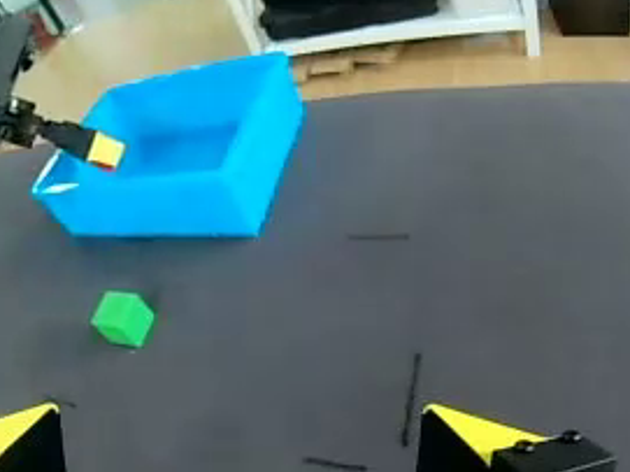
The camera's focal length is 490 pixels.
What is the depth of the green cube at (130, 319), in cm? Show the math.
Physical span ~ 4.8 cm
Endpoints: (91, 319), (154, 319)
Span in pixels = 154 - 91 = 63 px
Depth = focal length * physical span / span in pixels = 490 * 4.8 / 63 = 37.3 cm
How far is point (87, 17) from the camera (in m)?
3.85
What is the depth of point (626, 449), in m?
0.19
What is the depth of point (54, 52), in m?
3.71
